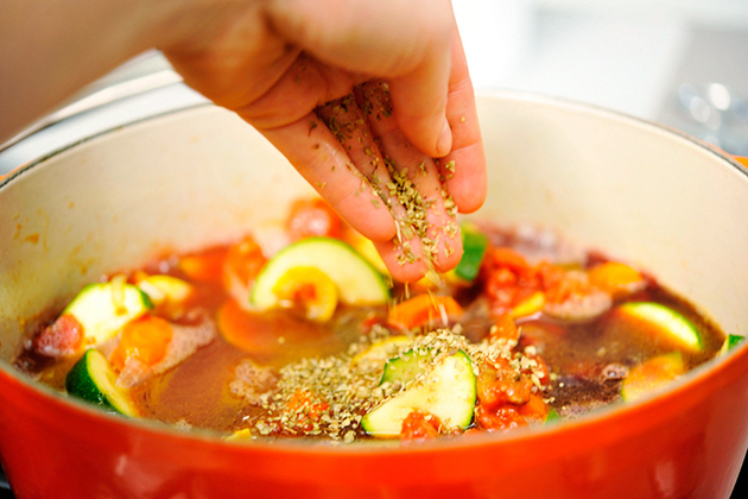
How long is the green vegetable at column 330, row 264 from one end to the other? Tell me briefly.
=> I'd guess 45 millimetres.
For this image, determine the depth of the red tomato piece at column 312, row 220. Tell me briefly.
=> I'd estimate 385 millimetres.
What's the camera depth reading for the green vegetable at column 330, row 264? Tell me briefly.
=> 359 millimetres.
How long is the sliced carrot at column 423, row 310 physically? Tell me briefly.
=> 26 millimetres or so.
